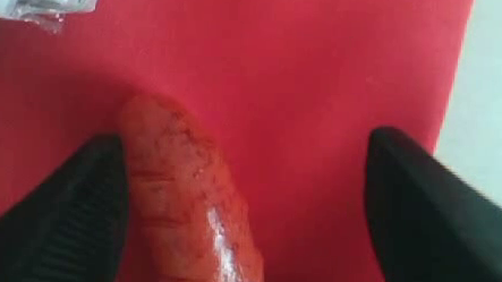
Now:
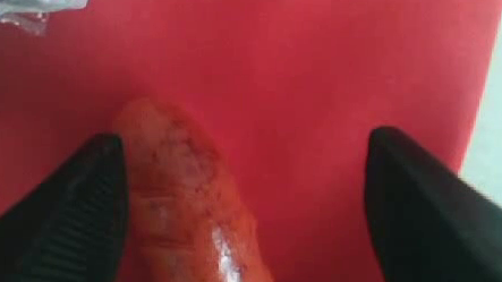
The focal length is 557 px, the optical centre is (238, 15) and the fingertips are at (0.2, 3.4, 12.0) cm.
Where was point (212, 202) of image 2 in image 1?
[208, 186]
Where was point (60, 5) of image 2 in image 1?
[75, 7]
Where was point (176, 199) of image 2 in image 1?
[175, 183]
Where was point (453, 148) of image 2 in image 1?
[426, 139]
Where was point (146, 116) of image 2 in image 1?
[149, 108]
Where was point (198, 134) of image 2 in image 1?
[196, 125]
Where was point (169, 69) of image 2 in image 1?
[170, 66]
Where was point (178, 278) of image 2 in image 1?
[176, 254]
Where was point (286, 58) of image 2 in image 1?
[276, 57]
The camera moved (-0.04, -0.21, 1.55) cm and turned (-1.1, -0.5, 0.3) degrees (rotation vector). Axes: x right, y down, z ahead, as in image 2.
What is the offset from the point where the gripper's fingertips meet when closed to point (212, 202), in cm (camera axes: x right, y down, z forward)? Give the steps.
Match in image 1: (208, 186)
Lens distortion: small
Without the rotation = (208, 186) rotated by (1.1, 0.5, -0.3) degrees = (214, 174)
Shift in y = 174 - 202 = -28 px
Pixels from centre = 174 - 15 = 159 px
Depth = (focal length * move down - pixels from centre * move ahead) / shift = (557 * (-0.21) - 159 * 1.55) / (-28) = (-116.97 - 246.45) / (-28) = -363.42 / (-28) = 13.0 cm
Right of the camera = (x - centre x) * depth / focal length = (212 - 238) * 13.0 / 557 = -0.6 cm
Down from the camera = (y - centre y) * depth / focal length = (202 - 15) * 13.0 / 557 = 4.4 cm
Offset = (right, down, depth) - fingertips = (-0.6, 4.4, 13.0) - (0.2, 3.4, 12.0) = (-0.8, 1.0, 1.0) cm
Between the fingers? maybe
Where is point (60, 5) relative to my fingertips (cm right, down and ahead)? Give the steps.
Match in image 1: (75, 7)
Lens distortion: small
Without the rotation = (75, 7) rotated by (1.1, 0.5, -0.3) degrees = (80, -3)
Shift in x = 80 - 60 = 20 px
Pixels from centre = 80 - 238 = -158 px
Depth = (focal length * move right - pixels from centre * move ahead) / shift = (557 * (-0.04) - (-158) * 1.55) / 20 = (-22.28 - (-244.9)) / 20 = 222.62 / 20 = 11.1 cm
Right of the camera = (x - centre x) * depth / focal length = (60 - 238) * 11.1 / 557 = -3.5 cm
Down from the camera = (y - centre y) * depth / focal length = (5 - 15) * 11.1 / 557 = -0.2 cm
Offset = (right, down, depth) - fingertips = (-3.5, -0.2, 11.1) - (0.2, 3.4, 12.0) = (-3.7, -3.6, -0.9) cm
Between the fingers? no
